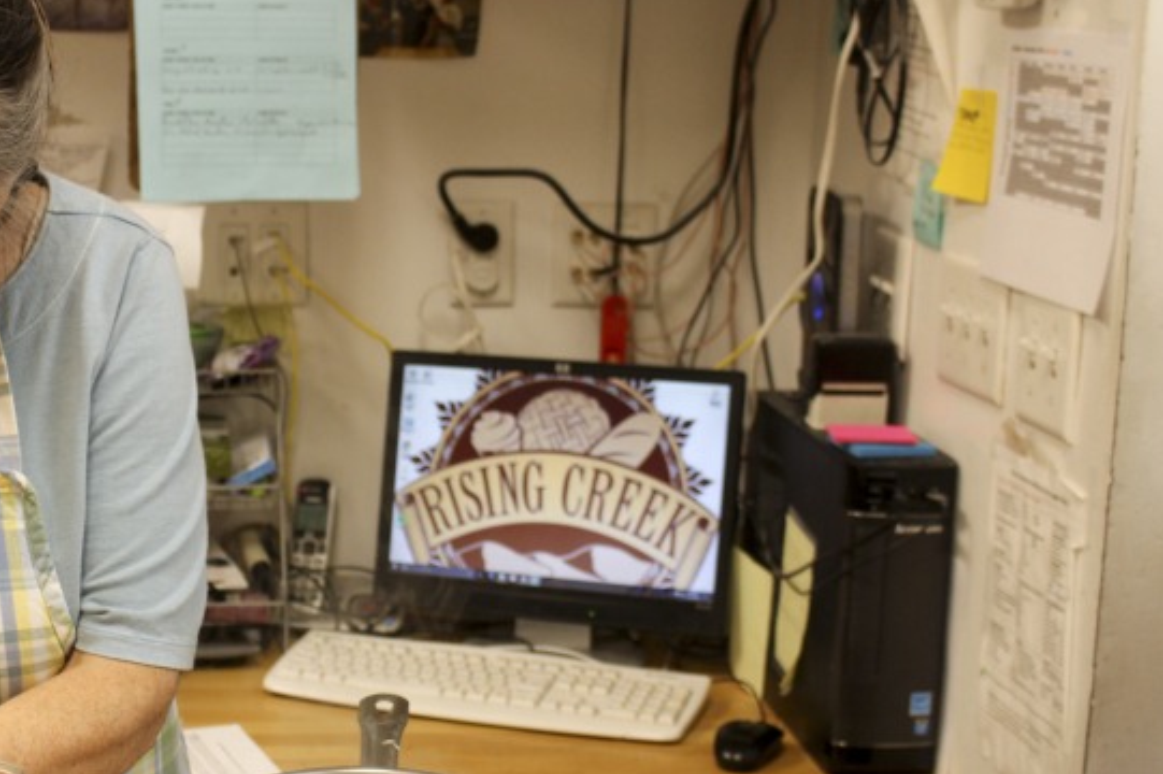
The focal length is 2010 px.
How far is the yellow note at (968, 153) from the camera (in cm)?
191.4
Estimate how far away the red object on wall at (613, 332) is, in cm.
248.4
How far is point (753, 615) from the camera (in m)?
2.26
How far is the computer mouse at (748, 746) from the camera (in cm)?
204.3
